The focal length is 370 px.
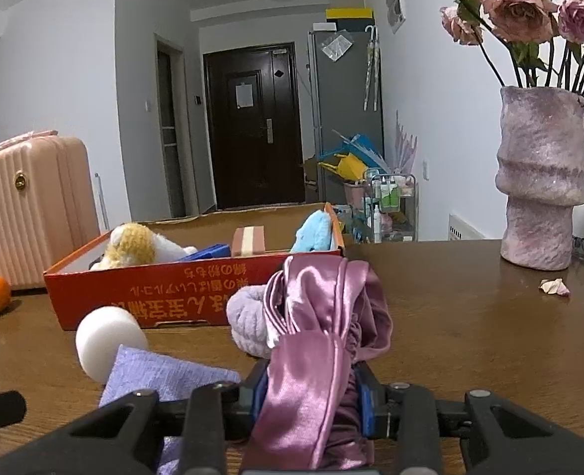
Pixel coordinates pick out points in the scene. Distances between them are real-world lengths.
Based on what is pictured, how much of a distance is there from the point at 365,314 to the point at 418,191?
1.917m

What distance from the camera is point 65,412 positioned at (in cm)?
23.0

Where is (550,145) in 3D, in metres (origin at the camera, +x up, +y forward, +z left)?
(0.122, 0.360, -0.308)

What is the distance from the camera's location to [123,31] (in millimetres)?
2436

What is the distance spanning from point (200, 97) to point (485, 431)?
488.0 cm

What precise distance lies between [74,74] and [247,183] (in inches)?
111.14

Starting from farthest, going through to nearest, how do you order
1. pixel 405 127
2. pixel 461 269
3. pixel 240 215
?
pixel 405 127 → pixel 240 215 → pixel 461 269

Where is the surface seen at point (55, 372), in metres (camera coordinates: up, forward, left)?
(-0.120, 0.283, 0.228)

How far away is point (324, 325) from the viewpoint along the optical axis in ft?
0.449

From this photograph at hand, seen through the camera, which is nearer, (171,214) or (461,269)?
(461,269)

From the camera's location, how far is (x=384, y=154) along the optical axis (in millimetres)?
2848

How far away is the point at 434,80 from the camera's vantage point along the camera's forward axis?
1.456 meters

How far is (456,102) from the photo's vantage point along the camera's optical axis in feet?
4.070

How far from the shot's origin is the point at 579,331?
0.268 meters

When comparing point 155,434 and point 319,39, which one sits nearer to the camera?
point 155,434

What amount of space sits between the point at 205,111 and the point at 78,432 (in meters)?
4.959

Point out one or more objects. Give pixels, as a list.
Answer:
- shiny pink satin bonnet (326, 320)

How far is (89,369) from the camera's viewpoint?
247 mm
